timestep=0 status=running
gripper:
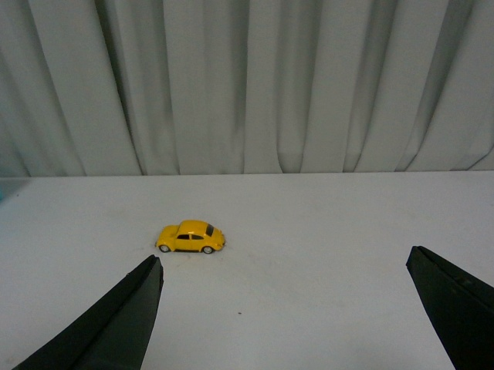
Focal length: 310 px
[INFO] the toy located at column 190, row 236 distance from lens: 44.3cm
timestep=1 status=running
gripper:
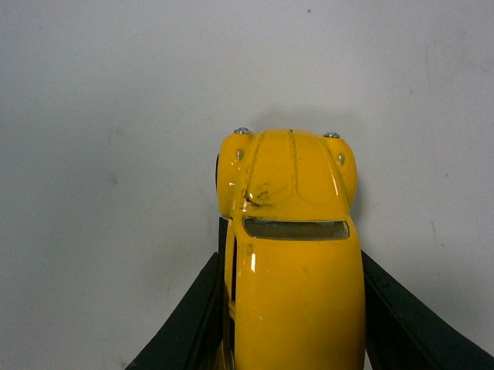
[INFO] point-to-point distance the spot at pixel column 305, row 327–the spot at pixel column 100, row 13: 16.3cm
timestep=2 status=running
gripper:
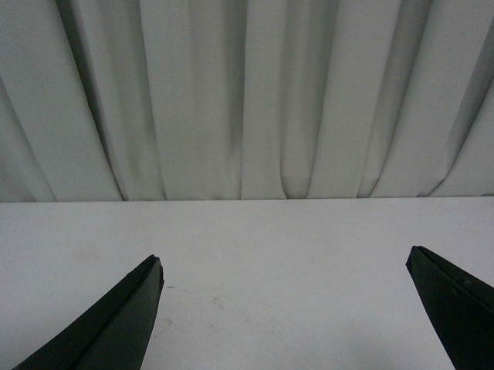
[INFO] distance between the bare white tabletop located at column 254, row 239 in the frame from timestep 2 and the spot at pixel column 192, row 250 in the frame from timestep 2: 10.2cm
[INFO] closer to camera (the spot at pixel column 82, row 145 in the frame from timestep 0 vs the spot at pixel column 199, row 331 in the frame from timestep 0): the spot at pixel column 199, row 331 in the frame from timestep 0
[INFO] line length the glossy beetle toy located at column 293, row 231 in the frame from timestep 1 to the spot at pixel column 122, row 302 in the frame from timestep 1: 7.6cm
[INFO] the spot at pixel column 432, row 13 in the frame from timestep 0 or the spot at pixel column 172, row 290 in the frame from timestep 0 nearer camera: the spot at pixel column 172, row 290 in the frame from timestep 0
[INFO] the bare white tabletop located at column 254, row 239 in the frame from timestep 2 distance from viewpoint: 50.4cm
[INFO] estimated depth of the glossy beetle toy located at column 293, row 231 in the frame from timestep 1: 8.3cm
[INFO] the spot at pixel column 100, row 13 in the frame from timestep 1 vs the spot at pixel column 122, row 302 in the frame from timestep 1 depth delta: 3.1cm
